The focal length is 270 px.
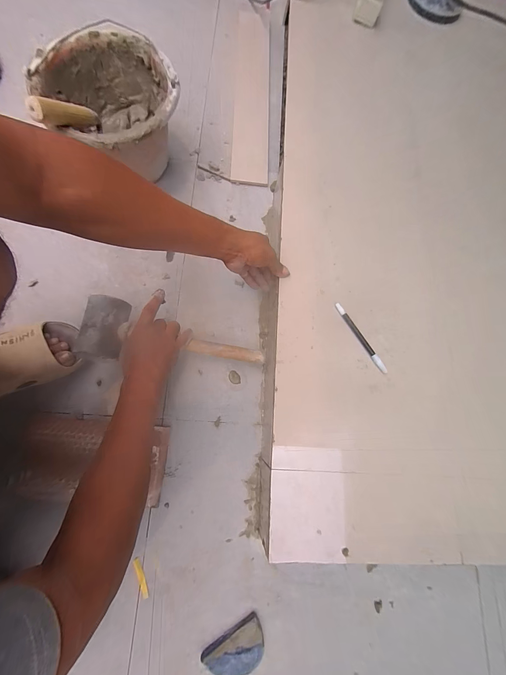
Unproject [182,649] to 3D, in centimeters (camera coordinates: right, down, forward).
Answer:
(-11.1, 49.6, 41.6)

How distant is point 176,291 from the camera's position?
567mm

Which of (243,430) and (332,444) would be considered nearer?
(332,444)

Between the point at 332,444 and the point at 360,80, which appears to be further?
the point at 360,80

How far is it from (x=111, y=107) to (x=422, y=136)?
662mm

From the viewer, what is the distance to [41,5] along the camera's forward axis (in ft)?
2.431

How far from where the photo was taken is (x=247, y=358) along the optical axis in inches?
19.31

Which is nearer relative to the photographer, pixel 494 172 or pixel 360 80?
pixel 494 172

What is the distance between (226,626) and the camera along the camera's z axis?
1.387 ft

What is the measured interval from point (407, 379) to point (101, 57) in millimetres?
834

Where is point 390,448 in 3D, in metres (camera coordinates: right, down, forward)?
(0.218, 0.176, 0.424)

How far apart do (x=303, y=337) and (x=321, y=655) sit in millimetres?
511

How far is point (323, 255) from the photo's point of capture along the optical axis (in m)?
0.506

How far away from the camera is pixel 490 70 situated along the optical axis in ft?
2.340

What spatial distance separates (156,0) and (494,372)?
4.248 feet

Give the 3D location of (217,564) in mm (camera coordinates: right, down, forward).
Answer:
(-60, 387, 448)

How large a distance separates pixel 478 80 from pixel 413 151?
1.433 feet

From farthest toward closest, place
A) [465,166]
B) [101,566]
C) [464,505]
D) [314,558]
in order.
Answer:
1. [465,166]
2. [464,505]
3. [314,558]
4. [101,566]

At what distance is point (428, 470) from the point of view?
1.388 feet

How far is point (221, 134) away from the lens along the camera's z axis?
668mm

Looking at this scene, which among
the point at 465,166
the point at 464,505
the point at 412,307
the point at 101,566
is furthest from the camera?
the point at 465,166

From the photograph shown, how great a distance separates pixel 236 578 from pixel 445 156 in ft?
2.944

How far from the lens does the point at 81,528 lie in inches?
10.51
